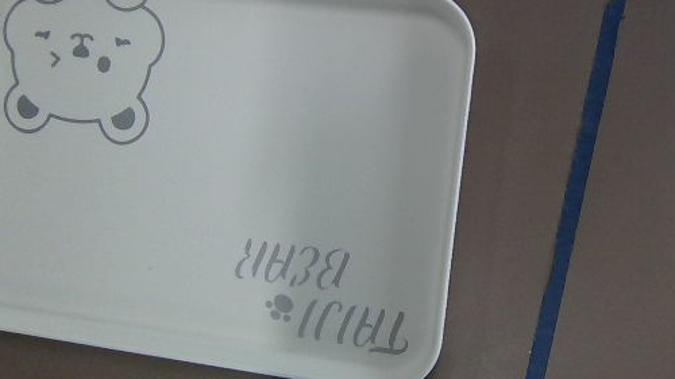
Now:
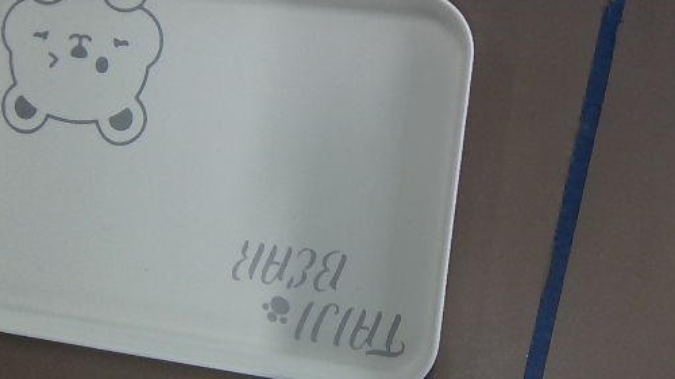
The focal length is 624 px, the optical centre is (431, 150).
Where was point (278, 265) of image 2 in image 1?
[281, 263]
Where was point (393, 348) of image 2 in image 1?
[396, 346]
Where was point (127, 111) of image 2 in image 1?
[129, 110]
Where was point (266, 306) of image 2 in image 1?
[269, 304]
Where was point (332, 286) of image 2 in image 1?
[335, 284]
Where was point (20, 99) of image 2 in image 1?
[23, 98]
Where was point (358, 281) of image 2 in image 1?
[361, 279]
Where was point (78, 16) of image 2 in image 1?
[80, 16]
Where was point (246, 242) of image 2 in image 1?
[249, 240]
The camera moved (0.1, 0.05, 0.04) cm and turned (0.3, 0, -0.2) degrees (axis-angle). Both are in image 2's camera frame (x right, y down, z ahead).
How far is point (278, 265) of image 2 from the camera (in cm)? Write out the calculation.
In image 1: (281, 263)
Lens distortion: small
Without the rotation = (281, 263) rotated by (-0.3, 0, 0.2) degrees = (280, 266)
Parallax in x = 280 - 278 = 2 px, too small to triangulate
Estimated depth ≈ 35.5 cm
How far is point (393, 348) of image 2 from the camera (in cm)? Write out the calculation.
In image 1: (396, 346)
Lens distortion: small
Without the rotation = (396, 346) rotated by (-0.3, 0, 0.2) degrees = (395, 349)
Parallax in x = 395 - 393 = 2 px, too small to triangulate
Estimated depth ≈ 34.7 cm
